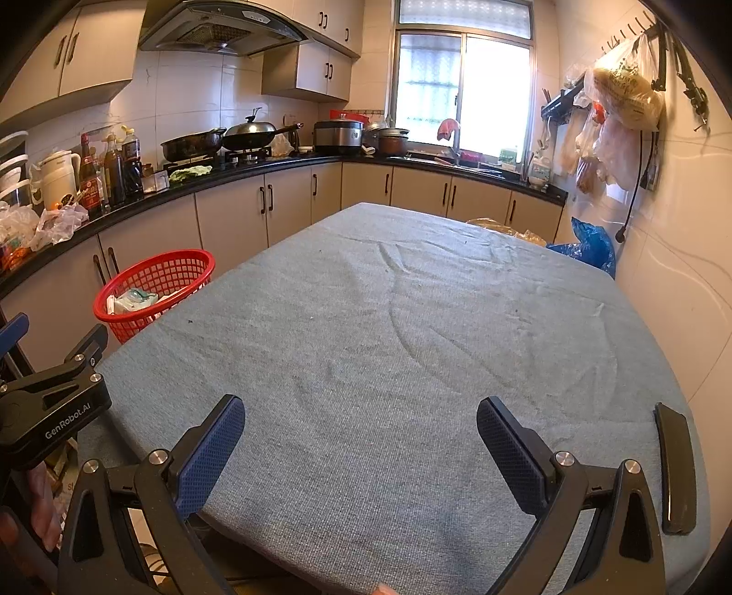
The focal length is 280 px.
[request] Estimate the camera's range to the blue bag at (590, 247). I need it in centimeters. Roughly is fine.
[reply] The blue bag at (590, 247) sits 69cm from the camera.
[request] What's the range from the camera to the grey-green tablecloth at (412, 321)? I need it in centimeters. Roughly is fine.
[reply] The distance from the camera to the grey-green tablecloth at (412, 321) is 29cm.
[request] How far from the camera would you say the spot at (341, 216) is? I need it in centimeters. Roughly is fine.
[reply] The spot at (341, 216) is at a depth of 58cm.
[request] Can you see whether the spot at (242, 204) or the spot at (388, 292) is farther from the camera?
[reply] Of the spot at (242, 204) and the spot at (388, 292), the more distant from the viewpoint is the spot at (242, 204).
